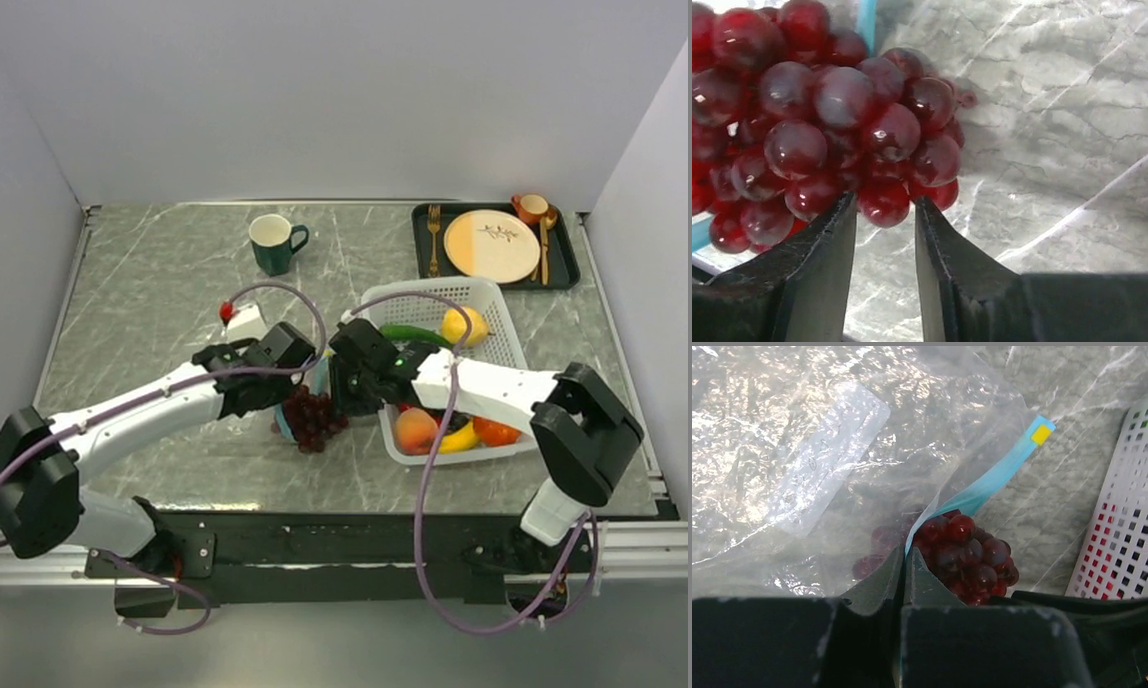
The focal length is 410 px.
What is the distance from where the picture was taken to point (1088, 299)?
0.111 ft

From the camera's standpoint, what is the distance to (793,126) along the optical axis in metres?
0.128

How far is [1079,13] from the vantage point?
5.84 inches

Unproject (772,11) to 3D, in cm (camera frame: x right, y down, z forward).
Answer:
(-5.5, -6.0, 15.0)

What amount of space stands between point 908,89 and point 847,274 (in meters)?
0.067

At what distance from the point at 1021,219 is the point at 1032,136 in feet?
0.135

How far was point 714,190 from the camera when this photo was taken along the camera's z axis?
6.02 inches

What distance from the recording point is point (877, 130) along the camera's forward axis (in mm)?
132

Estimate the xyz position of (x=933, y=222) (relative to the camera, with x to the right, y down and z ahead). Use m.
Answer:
(0.004, 0.014, 0.114)

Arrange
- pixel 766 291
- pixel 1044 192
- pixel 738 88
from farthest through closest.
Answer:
pixel 1044 192, pixel 738 88, pixel 766 291

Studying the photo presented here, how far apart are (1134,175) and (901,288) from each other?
13.6cm

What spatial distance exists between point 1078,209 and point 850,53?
0.381ft

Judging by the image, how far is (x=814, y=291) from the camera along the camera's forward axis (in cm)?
8.6

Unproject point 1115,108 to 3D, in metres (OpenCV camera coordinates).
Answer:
(0.074, -0.024, 0.159)

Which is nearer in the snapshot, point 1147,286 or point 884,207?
point 1147,286

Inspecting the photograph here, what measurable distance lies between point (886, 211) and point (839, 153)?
2.8 centimetres

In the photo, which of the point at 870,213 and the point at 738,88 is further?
the point at 870,213

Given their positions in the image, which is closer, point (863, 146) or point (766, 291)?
point (766, 291)

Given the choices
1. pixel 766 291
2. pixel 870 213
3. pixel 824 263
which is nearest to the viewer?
pixel 766 291

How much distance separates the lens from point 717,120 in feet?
0.424

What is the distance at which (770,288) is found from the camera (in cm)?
6.5

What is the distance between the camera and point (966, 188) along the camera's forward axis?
0.641 ft

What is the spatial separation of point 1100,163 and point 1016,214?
43 millimetres
